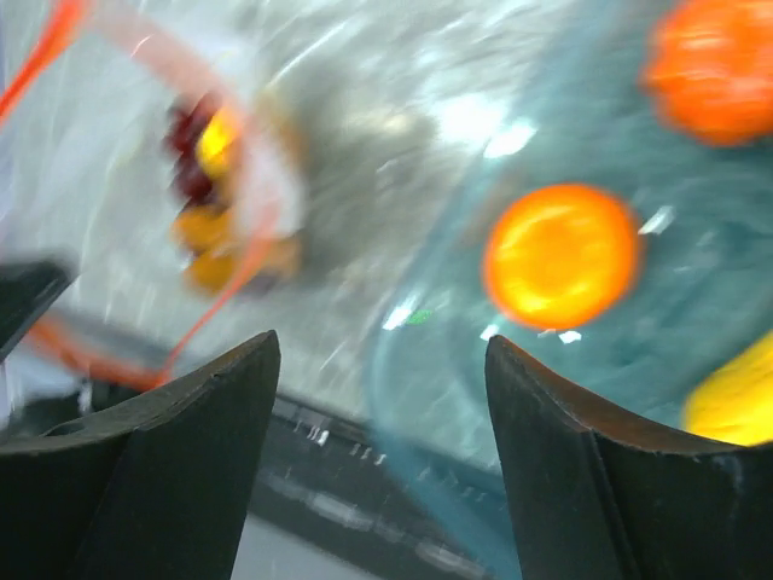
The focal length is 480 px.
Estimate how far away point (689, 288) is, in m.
0.282
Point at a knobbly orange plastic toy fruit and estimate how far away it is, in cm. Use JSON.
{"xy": [709, 71], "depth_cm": 21.7}
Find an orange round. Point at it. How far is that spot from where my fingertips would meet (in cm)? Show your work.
Where the fingertips would meet: pixel (379, 346), depth ≈ 14.9 cm
Orange round: pixel (564, 247), depth ≈ 25.4 cm
Ahead = object depth - fingertip depth = 25.4 - 14.9 = 10.5 cm
Right of the fingertips ≈ 9.6 cm
Down from the fingertips ≈ -4.0 cm
Straight-line distance = sqrt(ahead^2 + right^2 + down^2) = sqrt(10.5^2 + 9.6^2 + (-4.0)^2) = 14.8 cm
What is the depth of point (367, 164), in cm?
36.1
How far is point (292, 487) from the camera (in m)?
0.442
